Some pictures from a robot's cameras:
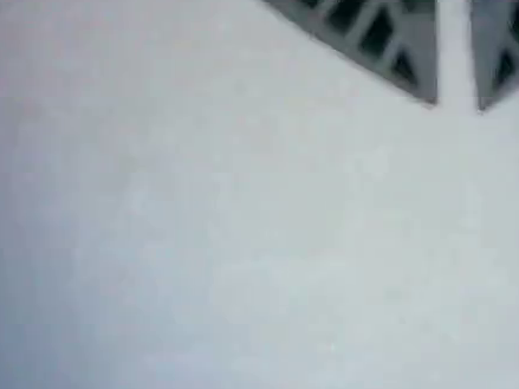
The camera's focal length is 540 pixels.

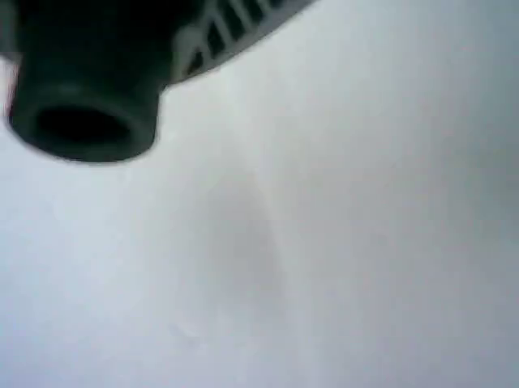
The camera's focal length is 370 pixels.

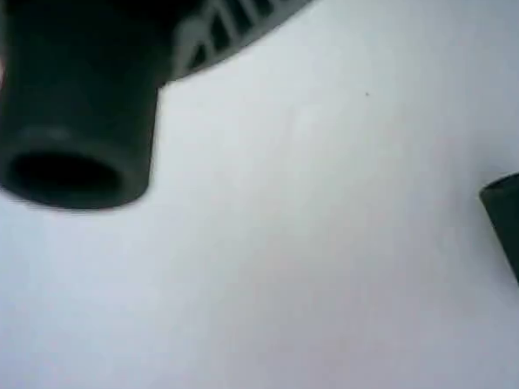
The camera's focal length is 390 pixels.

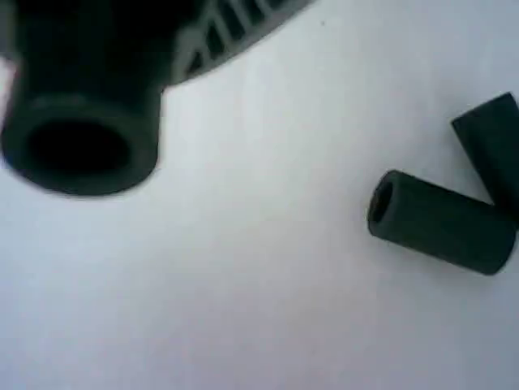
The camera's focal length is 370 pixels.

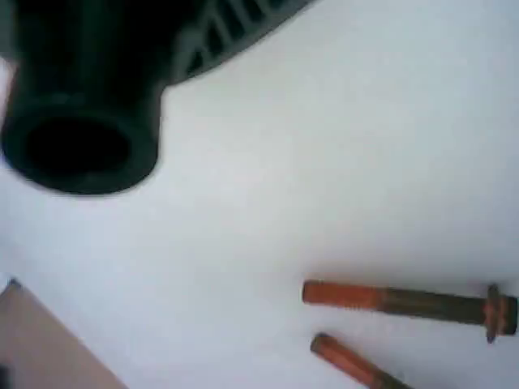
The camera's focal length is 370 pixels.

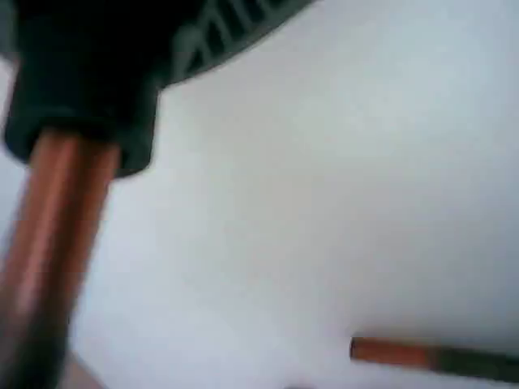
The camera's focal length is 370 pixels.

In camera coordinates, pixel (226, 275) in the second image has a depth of 8.8 inches.
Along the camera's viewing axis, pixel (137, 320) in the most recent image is 8.8 inches out.
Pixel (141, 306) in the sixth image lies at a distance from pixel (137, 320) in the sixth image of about 0.3 inches.
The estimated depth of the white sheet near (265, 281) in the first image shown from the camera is 6.9 inches.
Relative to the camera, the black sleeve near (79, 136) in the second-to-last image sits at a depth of 2.5 inches.
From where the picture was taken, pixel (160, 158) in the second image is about 8.8 inches away.
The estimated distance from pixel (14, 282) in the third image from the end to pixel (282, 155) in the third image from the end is 7.5 inches.
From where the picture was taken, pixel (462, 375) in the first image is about 6.8 inches away.
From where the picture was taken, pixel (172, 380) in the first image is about 6.3 inches away.
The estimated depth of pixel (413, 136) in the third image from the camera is 10.4 inches.
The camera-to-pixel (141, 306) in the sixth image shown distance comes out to 9.1 inches.
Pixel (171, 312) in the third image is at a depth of 10.1 inches.
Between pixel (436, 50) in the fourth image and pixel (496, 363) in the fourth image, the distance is 7.4 inches.
